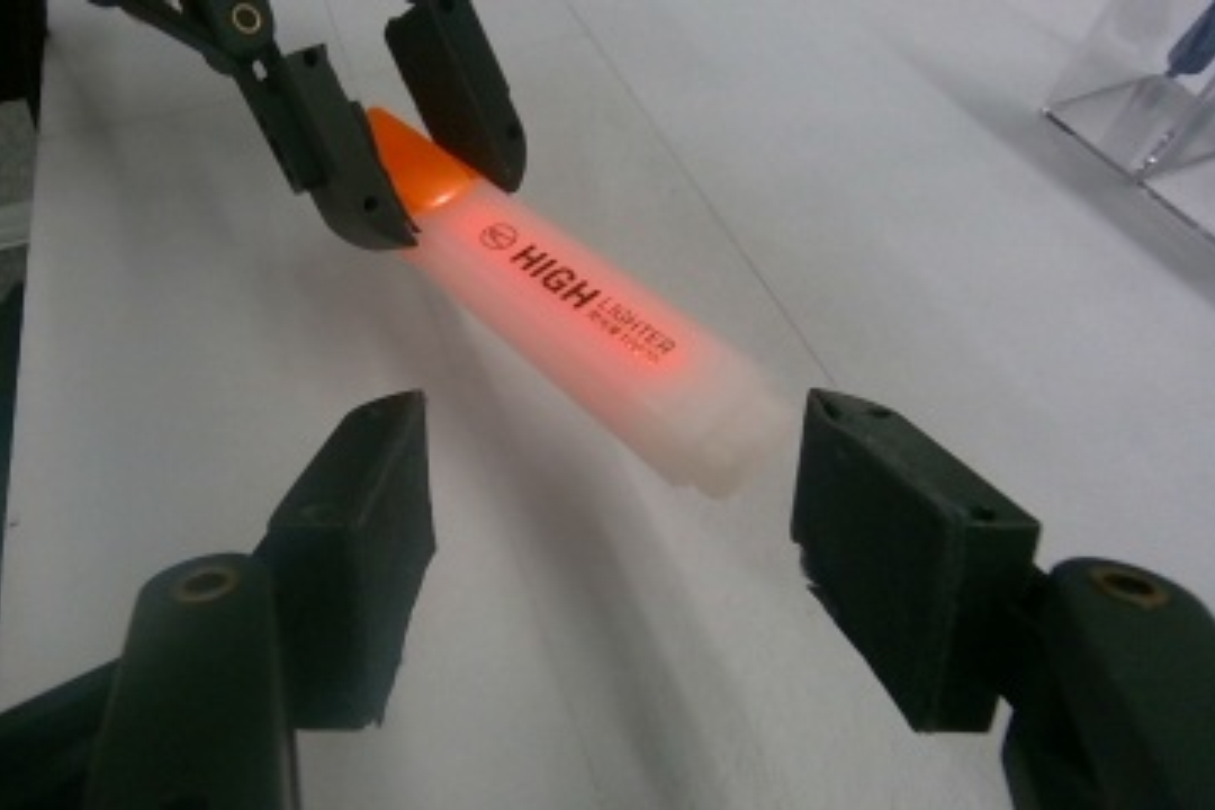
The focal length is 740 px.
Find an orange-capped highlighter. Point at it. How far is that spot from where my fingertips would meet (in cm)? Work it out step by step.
Where the fingertips would meet: at (606, 460), depth ≈ 11.2 cm
Orange-capped highlighter: at (673, 389), depth ≈ 12.0 cm
Forward = object depth − fingertip depth = 12.0 − 11.2 = 0.8 cm
Right of the fingertips ≈ 1.2 cm
Down from the fingertips ≈ -1.1 cm
Total distance = √(forward² + right² + down²) = √(0.8² + 1.2² + (-1.1)²) = 1.8 cm
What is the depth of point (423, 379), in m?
0.190
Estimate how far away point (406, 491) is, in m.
0.087
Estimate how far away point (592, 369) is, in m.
0.125
